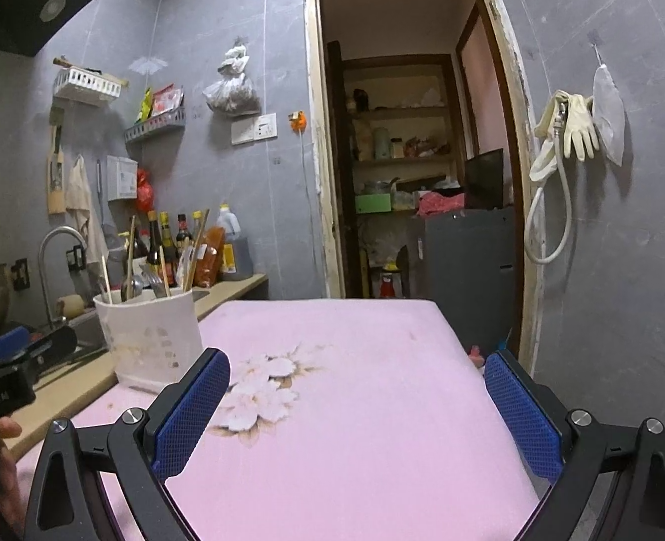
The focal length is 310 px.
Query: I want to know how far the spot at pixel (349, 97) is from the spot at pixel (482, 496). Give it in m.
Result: 2.390 metres
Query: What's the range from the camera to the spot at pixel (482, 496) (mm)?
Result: 153 millimetres
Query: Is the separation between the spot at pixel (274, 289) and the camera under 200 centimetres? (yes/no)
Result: yes
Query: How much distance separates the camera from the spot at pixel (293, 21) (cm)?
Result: 85.1 centimetres
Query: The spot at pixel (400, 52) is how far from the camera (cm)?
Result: 183.0 centimetres
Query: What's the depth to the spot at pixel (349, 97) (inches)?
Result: 80.7 inches
